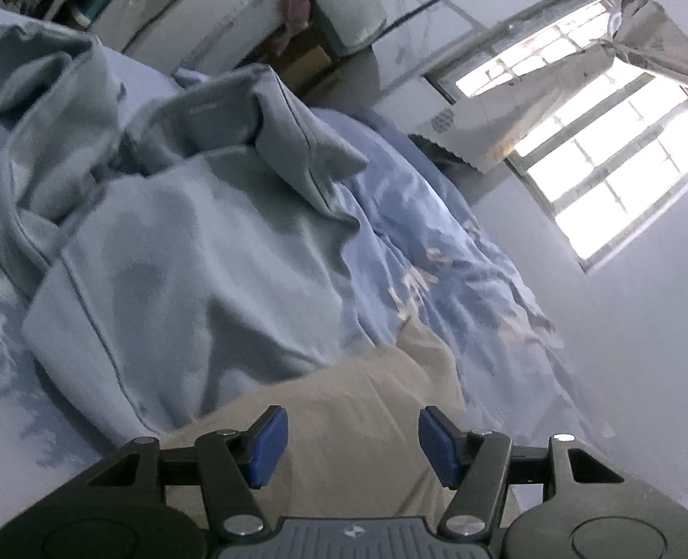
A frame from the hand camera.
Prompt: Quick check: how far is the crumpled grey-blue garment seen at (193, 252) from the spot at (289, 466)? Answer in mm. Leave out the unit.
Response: 114

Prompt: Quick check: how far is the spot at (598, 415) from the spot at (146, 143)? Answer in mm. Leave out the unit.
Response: 1230

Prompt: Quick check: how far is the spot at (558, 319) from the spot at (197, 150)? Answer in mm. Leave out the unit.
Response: 1223

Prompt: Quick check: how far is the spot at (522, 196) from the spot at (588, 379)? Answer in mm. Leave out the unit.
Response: 677

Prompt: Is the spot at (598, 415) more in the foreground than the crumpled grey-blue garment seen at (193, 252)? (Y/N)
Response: N

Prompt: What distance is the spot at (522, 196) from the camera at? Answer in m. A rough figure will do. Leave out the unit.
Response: 1.15

